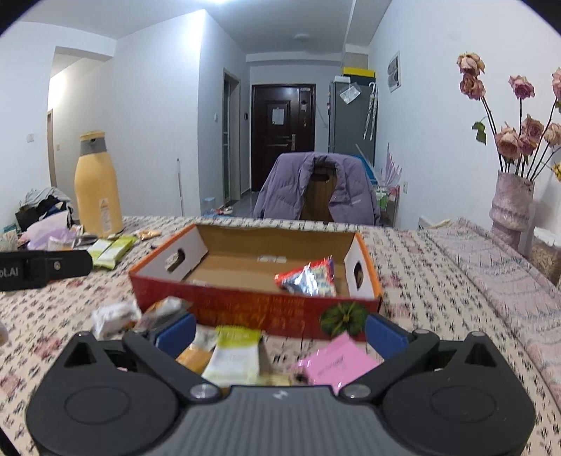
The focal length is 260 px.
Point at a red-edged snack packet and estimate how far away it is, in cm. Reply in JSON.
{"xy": [314, 279], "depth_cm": 38.8}
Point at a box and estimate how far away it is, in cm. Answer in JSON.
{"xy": [224, 269], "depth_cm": 48.7}
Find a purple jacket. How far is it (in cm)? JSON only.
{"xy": [353, 203], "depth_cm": 123.1}
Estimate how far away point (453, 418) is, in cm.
3.9
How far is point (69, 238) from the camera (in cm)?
50.7
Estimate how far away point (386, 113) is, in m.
2.231
